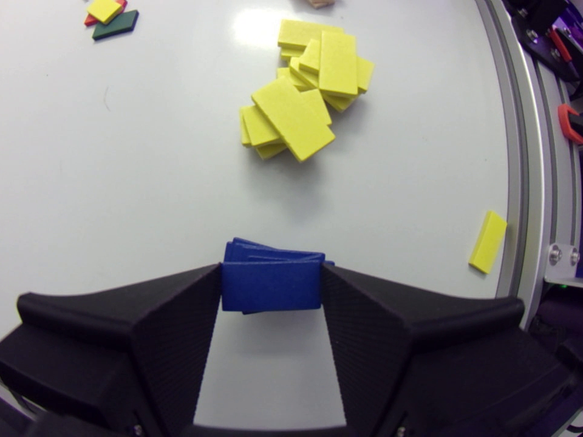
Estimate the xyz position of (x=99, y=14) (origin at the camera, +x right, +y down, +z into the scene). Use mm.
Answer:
(-160, -171, 141)

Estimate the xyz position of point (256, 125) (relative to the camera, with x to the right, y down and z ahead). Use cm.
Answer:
(-1.7, -4.6, 13.1)

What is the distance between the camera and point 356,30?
0.164 metres

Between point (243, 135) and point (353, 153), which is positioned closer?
point (243, 135)

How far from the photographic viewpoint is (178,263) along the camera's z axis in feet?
0.505

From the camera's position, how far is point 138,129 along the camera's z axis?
0.154 m

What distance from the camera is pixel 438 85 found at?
0.166m

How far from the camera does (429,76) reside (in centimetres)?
16.6

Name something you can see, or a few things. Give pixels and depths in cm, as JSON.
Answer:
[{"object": "lone yellow brick", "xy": [487, 241], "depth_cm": 16.2}]

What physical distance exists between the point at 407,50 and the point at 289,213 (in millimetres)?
152

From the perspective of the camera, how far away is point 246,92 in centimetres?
15.8

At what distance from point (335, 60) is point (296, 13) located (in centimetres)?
7.1

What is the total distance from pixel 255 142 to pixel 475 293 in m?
0.183

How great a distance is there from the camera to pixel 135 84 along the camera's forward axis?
15.4 centimetres

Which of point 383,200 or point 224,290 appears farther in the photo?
point 383,200

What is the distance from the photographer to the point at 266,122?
0.428 feet

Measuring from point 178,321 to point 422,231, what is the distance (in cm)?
14.8

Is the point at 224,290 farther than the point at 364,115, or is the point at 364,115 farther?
the point at 364,115
